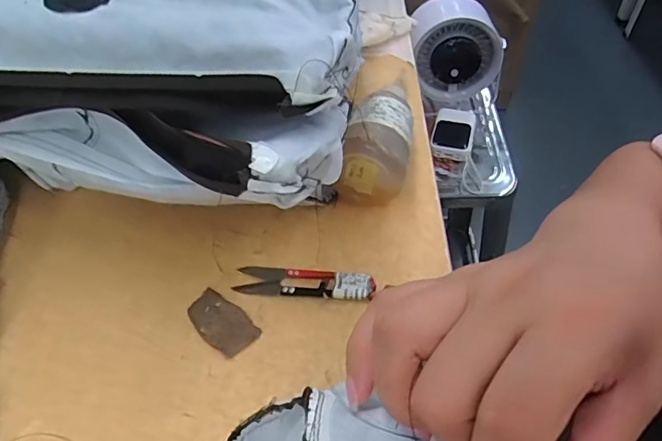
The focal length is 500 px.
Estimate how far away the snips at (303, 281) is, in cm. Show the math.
Edge pixels: (233, 286), (373, 294)
True size ~ 10.4 cm
Size in the image = sqrt((373 - 233)**2 + (294 - 286)**2) = 140 px
Depth = focal length * true size / size in the image = 500 * 10.4 / 140 = 37.1 cm
